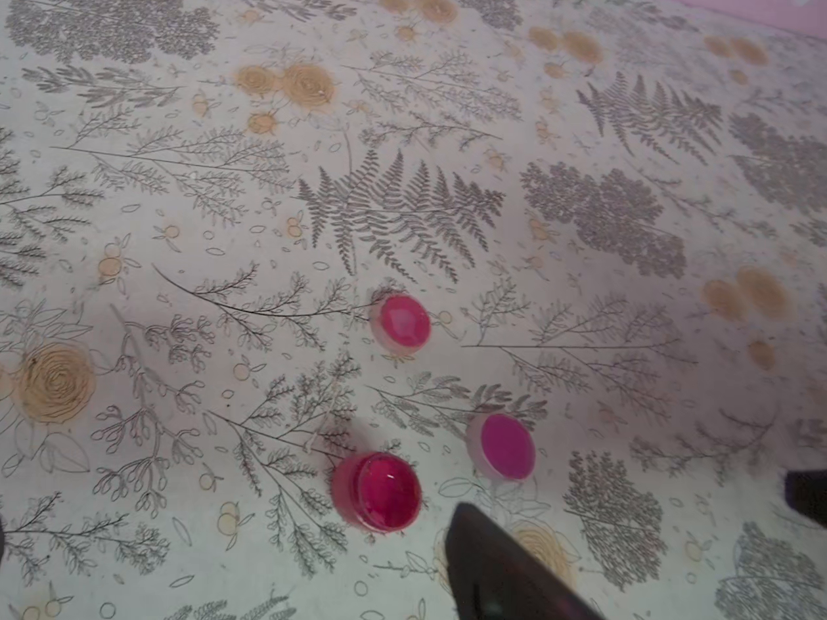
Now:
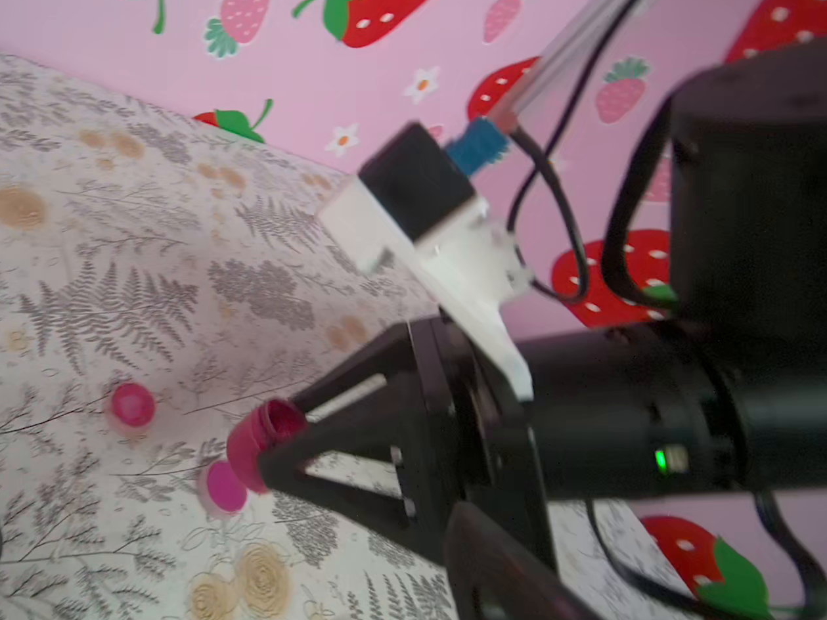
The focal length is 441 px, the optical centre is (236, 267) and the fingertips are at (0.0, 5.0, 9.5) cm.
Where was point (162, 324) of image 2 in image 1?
[450, 235]
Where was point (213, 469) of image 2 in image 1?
[491, 420]
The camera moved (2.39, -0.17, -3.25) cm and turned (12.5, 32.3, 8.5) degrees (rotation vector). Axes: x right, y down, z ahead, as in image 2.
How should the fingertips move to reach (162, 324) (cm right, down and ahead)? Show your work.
Same point in image 1: (450, 235)
Lens distortion: small
With the camera's turn undone = (450, 235) rotated by (-12.5, -32.3, -8.5) degrees = (187, 322)
Disparity in x = 187 - 162 = 25 px
Pixels from centre = 187 - 236 = -49 px
Depth = (focal length × move right - pixels from centre × move ahead) / disparity = (441 × 2.39 - (-49) × (-3.25)) / 25 = (1053.99 - 159.25) / 25 = 894.74 / 25 = 35.8 cm
Right of the camera ≈ -5.9 cm
Down from the camera ≈ 4.3 cm
Offset = (right, down, depth) - fingertips = (-5.9, 4.3, 35.8) - (0.0, 5.0, 9.5) = (-5.9, -0.7, 26.3) cm
If I closed now, would that point be between the fingertips? no
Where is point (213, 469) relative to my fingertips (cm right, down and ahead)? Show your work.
Same point in image 1: (491, 420)
Lens distortion: small
With the camera's turn undone = (491, 420) rotated by (-12.5, -32.3, -8.5) degrees = (252, 485)
Disparity in x = 252 - 213 = 39 px
Pixels from centre = 252 - 236 = 16 px
Depth = (focal length × move right - pixels from centre × move ahead) / disparity = (441 × 2.39 - 16 × (-3.25)) / 39 = (1053.99 - (-52)) / 39 = 1105.99 / 39 = 28.4 cm
Right of the camera ≈ -1.5 cm
Down from the camera ≈ 12.1 cm
Offset = (right, down, depth) - fingertips = (-1.5, 12.1, 28.4) - (0.0, 5.0, 9.5) = (-1.5, 7.1, 18.9) cm
If I closed now, would that point be between the fingertips? no
